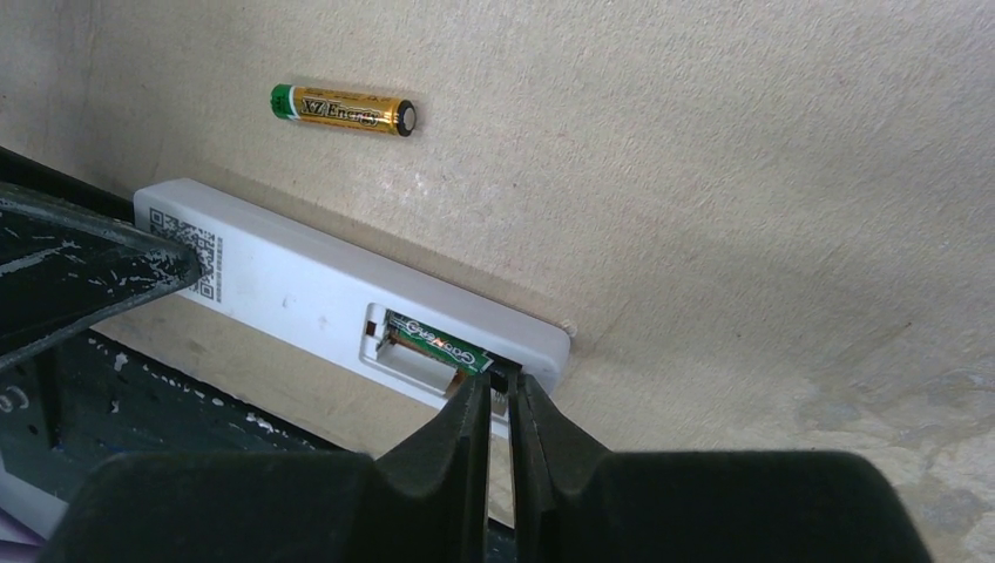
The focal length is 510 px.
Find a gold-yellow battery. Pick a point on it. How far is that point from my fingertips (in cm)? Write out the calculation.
Where the fingertips would meet: pixel (500, 378), depth ≈ 14.8 cm
Gold-yellow battery: pixel (364, 112), depth ≈ 14.1 cm
Forward = object depth - fingertip depth = 14.1 - 14.8 = -0.7 cm
Right of the fingertips ≈ -3.8 cm
Down from the fingertips ≈ -7.5 cm
Distance = √(forward² + right² + down²) = √((-0.7)² + (-3.8)² + (-7.5)²) = 8.4 cm
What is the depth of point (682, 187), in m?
0.136
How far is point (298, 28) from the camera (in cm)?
14.7
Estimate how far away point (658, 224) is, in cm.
14.2
